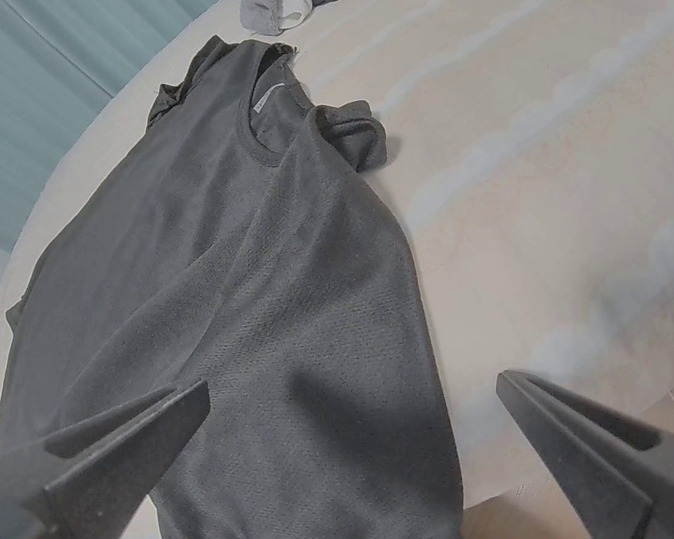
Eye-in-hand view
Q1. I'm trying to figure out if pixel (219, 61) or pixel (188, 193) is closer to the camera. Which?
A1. pixel (188, 193)

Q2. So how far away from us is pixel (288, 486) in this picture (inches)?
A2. 4.2

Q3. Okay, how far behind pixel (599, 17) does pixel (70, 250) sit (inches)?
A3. 9.6

